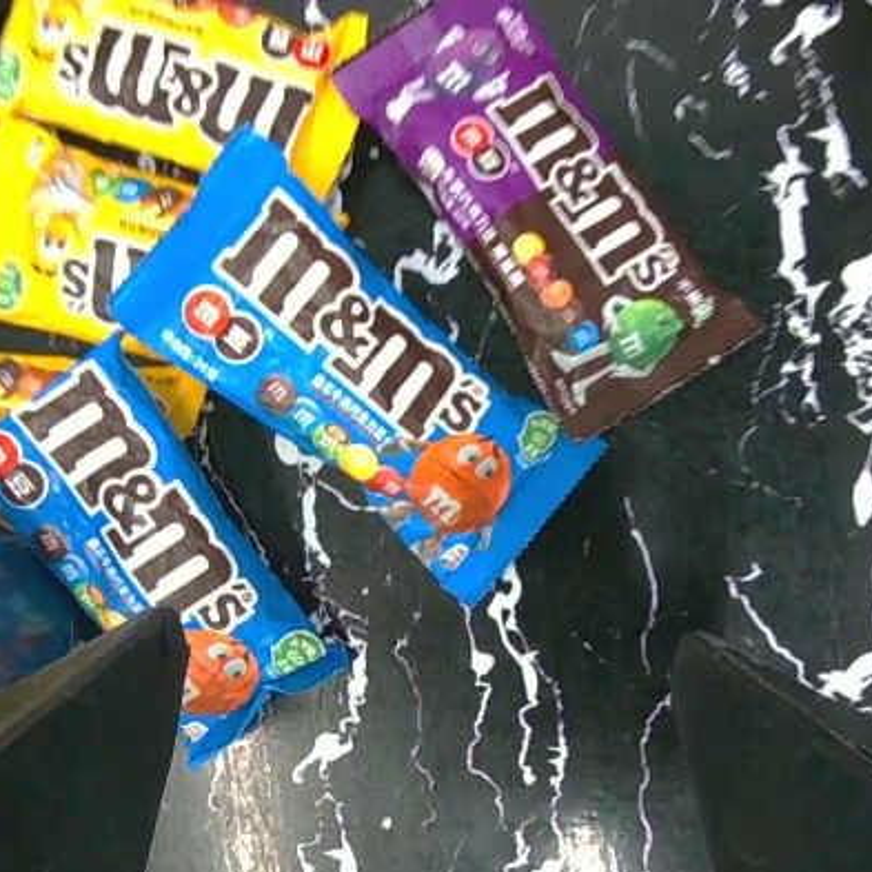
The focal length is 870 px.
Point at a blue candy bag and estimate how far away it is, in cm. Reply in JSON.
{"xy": [256, 293], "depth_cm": 23.8}
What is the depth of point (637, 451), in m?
0.268
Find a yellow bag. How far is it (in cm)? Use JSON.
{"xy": [69, 220], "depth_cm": 27.2}
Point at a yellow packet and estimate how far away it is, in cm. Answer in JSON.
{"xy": [163, 78], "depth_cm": 26.1}
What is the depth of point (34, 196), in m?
0.278
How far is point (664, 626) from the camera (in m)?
0.267
